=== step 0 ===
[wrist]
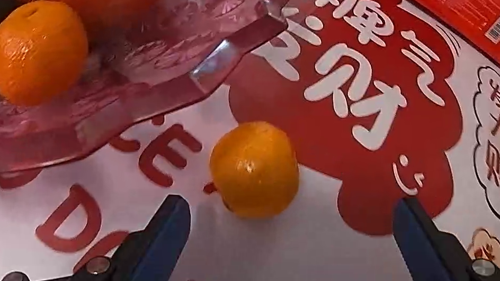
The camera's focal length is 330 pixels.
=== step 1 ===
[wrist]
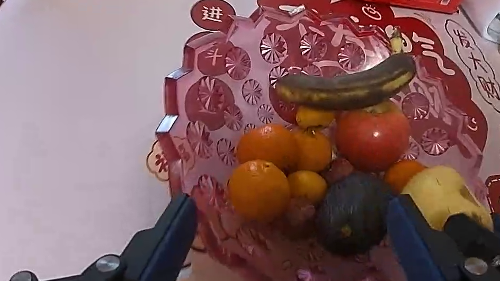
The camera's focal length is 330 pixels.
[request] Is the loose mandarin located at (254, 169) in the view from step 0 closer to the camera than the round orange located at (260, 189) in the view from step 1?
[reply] yep
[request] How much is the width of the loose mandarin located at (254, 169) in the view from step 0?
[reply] 3.6cm
